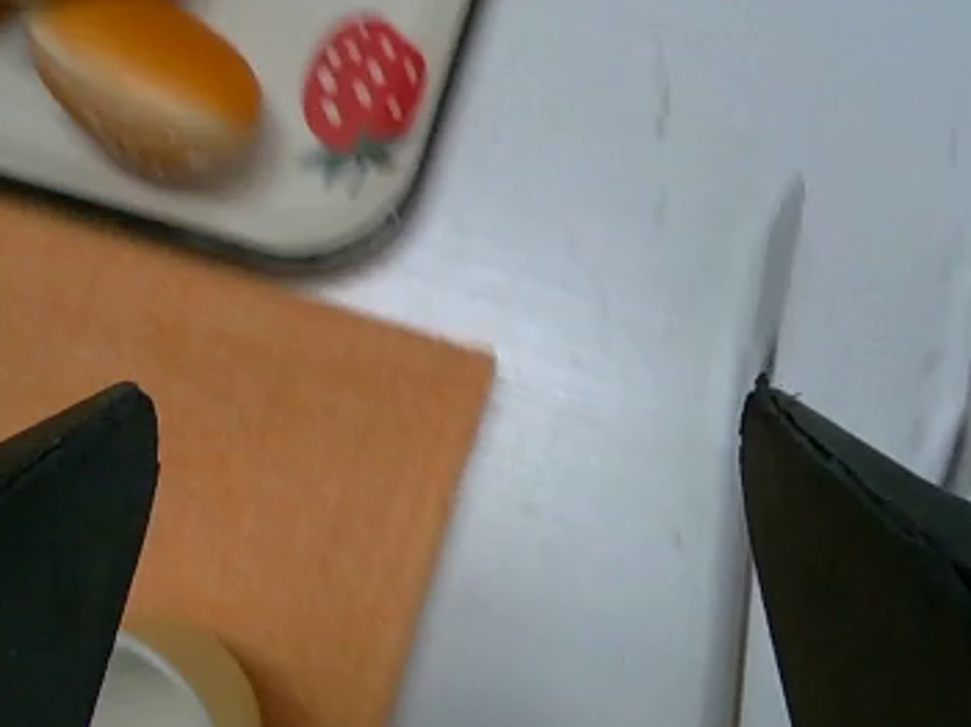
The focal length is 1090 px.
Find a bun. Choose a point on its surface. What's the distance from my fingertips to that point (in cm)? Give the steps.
Where the fingertips would meet: pixel (447, 413), depth ~ 14.9 cm
Bun: pixel (145, 78), depth ~ 34.1 cm
Forward = object depth - fingertip depth = 34.1 - 14.9 = 19.2 cm
Right of the fingertips ~ -10.3 cm
Down from the fingertips ~ -8.4 cm
Straight-line distance = sqrt(forward**2 + right**2 + down**2) = sqrt(19.2**2 + (-10.3)**2 + (-8.4)**2) = 23.4 cm
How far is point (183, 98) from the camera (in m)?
0.339
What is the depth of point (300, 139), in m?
0.385
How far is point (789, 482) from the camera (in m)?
0.127
